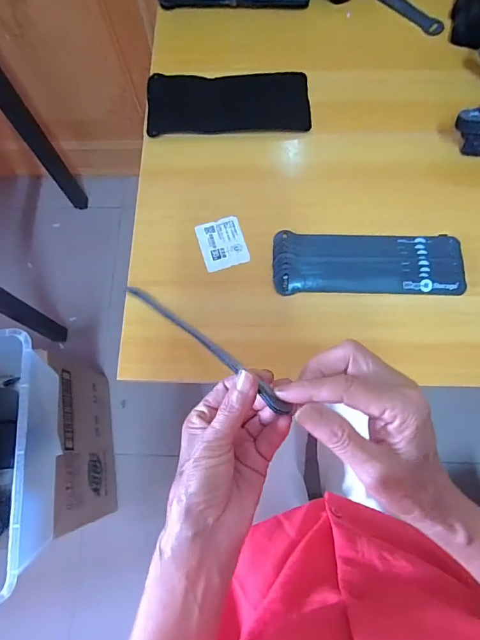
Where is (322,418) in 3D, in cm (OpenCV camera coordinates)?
(4.8, 5.8, 24.1)

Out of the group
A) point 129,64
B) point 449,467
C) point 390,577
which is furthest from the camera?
point 449,467

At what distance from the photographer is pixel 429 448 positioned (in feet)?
0.785

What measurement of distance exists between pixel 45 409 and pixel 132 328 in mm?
237

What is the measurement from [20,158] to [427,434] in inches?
45.86

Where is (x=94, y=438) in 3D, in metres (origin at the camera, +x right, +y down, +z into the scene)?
(-0.281, 0.228, 0.790)

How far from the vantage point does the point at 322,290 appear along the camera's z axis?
0.436 m

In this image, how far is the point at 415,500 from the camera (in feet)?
0.782

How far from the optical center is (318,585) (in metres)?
0.345

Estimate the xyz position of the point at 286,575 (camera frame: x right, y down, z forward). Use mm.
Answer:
(40, 219, 352)

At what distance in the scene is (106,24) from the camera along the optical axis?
685 mm

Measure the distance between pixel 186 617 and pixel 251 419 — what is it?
0.418 feet

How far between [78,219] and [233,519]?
0.984m

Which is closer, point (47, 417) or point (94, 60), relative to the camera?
point (47, 417)

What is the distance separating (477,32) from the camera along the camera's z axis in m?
0.506

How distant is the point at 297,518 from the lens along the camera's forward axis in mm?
407

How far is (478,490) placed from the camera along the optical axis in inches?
33.02

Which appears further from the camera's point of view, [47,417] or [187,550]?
[47,417]

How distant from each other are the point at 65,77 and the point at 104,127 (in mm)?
131

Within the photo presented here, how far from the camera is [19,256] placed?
98.3 cm

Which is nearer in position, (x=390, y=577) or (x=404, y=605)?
(x=404, y=605)

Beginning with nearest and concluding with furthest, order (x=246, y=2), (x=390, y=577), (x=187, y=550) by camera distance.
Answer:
1. (x=187, y=550)
2. (x=390, y=577)
3. (x=246, y=2)

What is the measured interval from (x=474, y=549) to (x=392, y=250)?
294 mm
